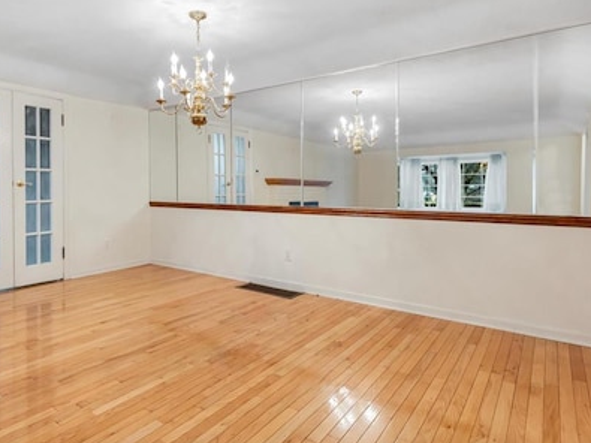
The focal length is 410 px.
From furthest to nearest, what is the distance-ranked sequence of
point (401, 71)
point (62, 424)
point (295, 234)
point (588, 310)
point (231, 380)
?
point (295, 234) → point (401, 71) → point (588, 310) → point (231, 380) → point (62, 424)

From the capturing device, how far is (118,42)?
3.41 meters

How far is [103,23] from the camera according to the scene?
300cm

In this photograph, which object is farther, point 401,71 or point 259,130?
point 259,130

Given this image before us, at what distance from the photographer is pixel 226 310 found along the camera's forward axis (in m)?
3.78

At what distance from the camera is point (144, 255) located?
18.9ft

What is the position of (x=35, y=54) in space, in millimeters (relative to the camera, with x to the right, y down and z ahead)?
(-2540, -1627, 3576)

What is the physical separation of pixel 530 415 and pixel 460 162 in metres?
2.15

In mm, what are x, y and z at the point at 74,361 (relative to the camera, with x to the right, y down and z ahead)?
(-1464, 915, 2583)

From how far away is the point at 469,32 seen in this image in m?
3.29

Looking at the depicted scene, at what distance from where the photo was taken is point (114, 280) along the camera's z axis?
15.8 feet

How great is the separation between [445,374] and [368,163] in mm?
2077

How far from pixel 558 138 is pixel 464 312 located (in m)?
1.55

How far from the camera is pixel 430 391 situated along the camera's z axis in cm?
245

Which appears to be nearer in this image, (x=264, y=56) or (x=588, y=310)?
(x=588, y=310)

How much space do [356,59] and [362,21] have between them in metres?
0.70

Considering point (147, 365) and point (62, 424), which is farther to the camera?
point (147, 365)

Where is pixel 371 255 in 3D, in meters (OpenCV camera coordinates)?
(0.71, 0.31, 4.07)

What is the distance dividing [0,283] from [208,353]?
117 inches

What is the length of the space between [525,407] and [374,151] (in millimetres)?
2434

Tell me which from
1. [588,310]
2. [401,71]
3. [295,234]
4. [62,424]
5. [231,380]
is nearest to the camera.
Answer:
[62,424]

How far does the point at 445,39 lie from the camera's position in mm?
3422

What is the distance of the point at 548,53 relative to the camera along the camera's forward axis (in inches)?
129
